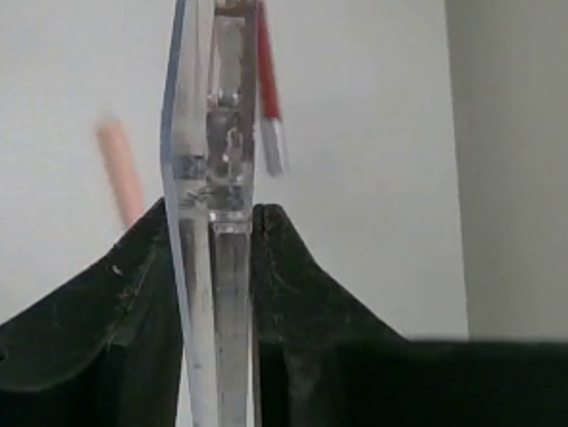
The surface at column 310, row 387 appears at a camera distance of 4.2 cm.
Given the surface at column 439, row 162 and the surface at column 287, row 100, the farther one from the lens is the surface at column 439, row 162.
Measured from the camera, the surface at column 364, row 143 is 67.8 cm away.
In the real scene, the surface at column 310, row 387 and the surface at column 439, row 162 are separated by 78.9 cm, point to point.
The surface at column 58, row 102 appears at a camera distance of 39.7 cm.
